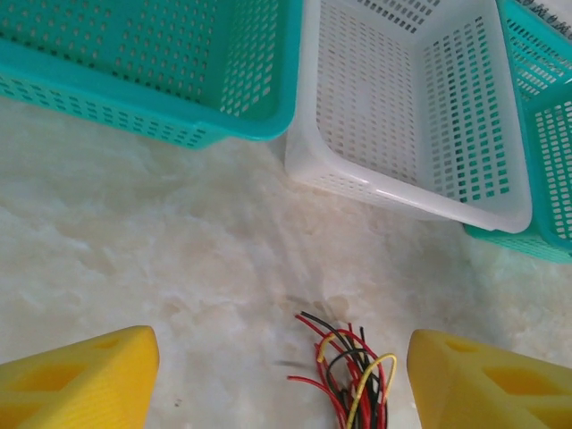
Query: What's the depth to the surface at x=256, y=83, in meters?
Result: approx. 0.274 meters
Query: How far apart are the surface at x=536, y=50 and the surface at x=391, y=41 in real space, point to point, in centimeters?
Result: approx. 23.6 centimeters
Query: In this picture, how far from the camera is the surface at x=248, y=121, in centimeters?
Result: approx. 22.1 centimeters
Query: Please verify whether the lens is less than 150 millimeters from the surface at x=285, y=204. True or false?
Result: false
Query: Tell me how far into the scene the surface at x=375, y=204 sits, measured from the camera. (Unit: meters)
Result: approx. 0.385 meters
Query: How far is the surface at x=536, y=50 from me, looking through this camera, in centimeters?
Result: approx. 52.7 centimeters
